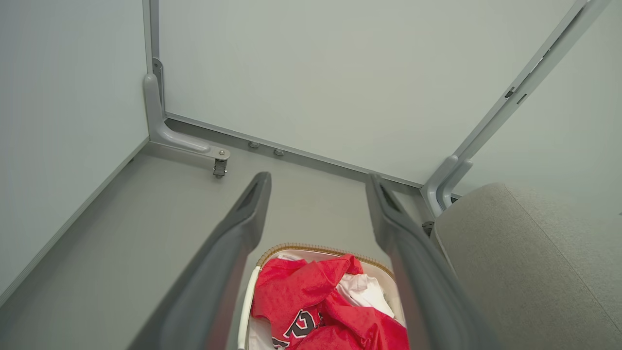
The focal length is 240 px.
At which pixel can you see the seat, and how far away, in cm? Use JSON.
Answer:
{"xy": [515, 272], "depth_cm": 44.0}

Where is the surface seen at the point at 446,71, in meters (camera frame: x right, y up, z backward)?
(0.369, 0.262, -0.634)

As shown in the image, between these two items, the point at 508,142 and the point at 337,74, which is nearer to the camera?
the point at 337,74

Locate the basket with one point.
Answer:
[316,247]

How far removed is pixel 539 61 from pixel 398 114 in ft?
1.30

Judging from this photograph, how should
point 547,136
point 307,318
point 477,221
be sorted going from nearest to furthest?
point 307,318 < point 477,221 < point 547,136

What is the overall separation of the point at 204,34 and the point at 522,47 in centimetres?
82.1

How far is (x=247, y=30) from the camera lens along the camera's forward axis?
57.3 cm

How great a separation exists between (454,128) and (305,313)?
0.69 m

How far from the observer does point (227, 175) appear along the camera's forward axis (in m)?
0.72

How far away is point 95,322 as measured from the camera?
377 mm

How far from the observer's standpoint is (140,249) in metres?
0.49

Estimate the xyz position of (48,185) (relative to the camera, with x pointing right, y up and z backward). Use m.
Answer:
(-0.404, -0.028, -0.340)

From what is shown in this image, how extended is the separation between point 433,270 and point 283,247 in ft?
1.31

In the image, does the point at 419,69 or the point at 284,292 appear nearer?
the point at 284,292

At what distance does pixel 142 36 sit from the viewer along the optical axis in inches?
18.28

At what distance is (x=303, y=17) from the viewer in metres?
0.56

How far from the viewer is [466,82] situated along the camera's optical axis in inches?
25.75

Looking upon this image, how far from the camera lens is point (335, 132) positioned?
756 millimetres
